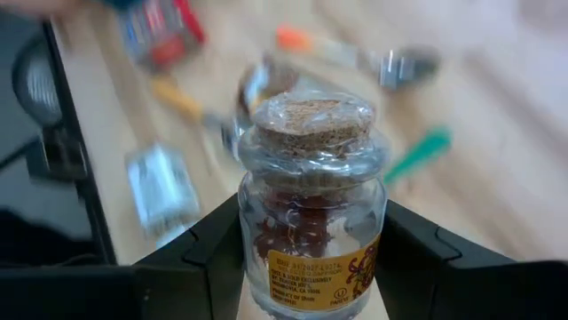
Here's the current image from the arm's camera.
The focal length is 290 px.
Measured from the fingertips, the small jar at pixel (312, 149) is 0.052 m away.
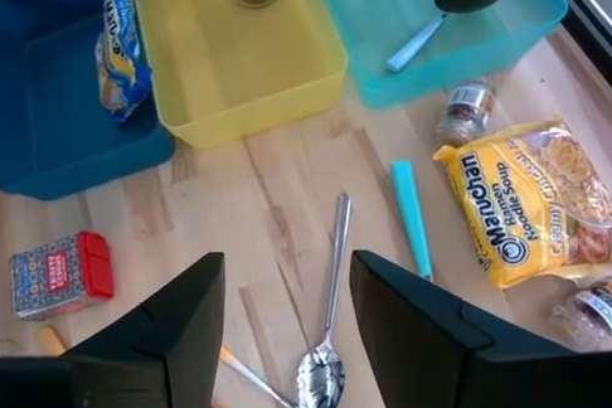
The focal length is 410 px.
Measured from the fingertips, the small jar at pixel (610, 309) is 0.323 m away.
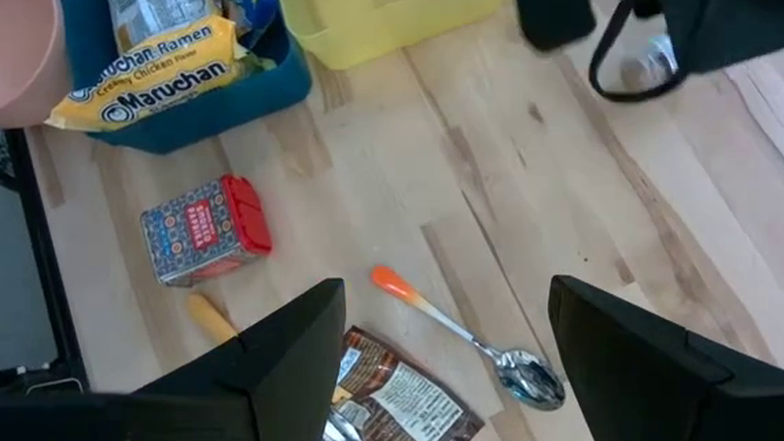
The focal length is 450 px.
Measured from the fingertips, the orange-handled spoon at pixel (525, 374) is 0.237 m away.
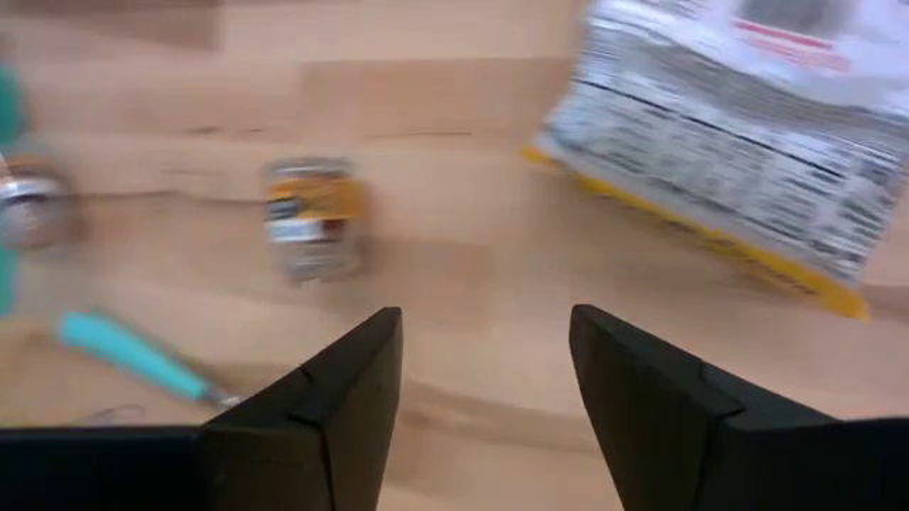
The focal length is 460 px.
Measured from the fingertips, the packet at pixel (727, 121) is 0.110 m away.
